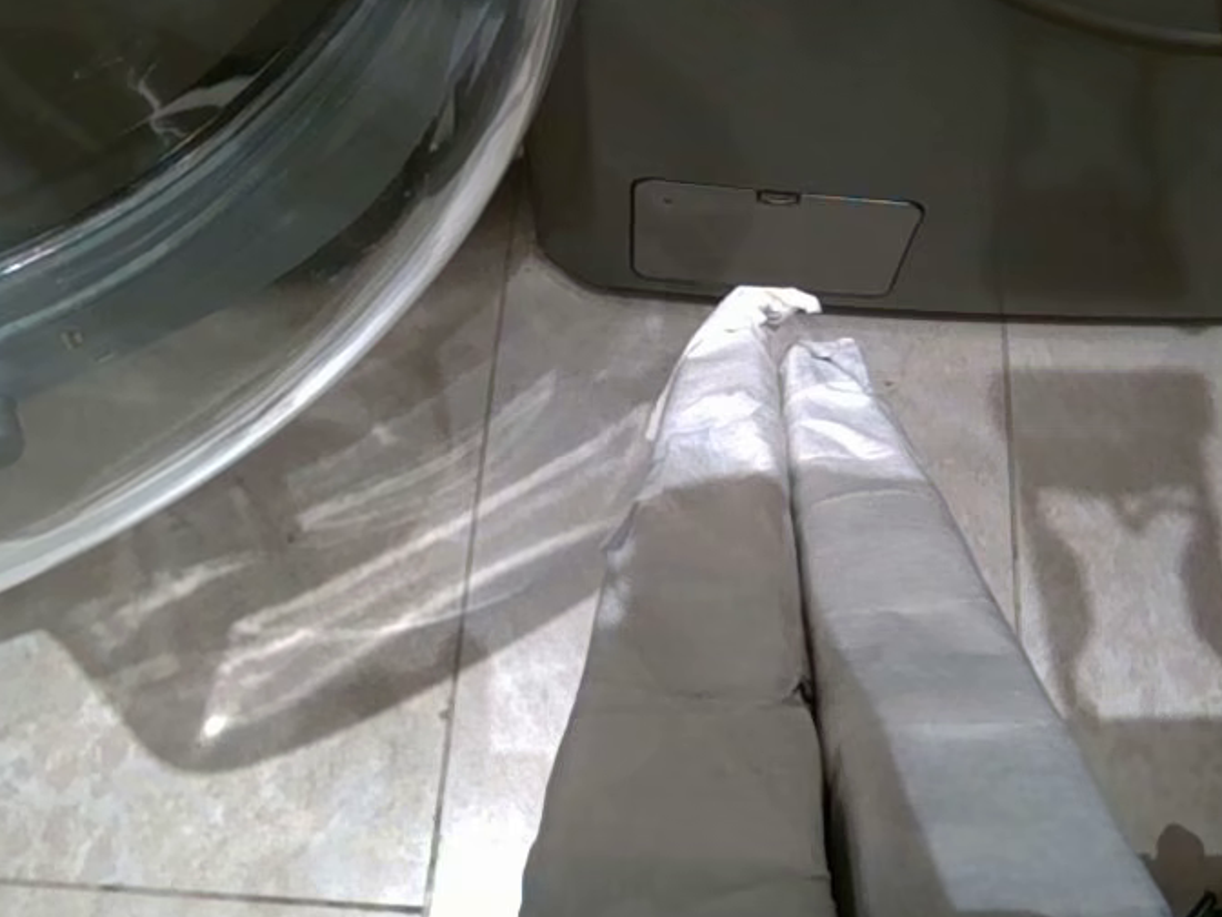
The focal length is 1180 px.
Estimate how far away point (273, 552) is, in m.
0.709
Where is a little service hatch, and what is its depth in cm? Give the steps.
Location: (775, 239)
Opposite edges: (631, 230), (907, 254)
Apparent size = √((907 − 631)² + (254 − 230)²) = 277 px
Real size ≈ 16.2 cm
Depth = focal length × real size ÷ apparent size = 1180 × 16.2 ÷ 277 = 69.0 cm
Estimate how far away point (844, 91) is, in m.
0.560
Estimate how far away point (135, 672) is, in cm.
68.0
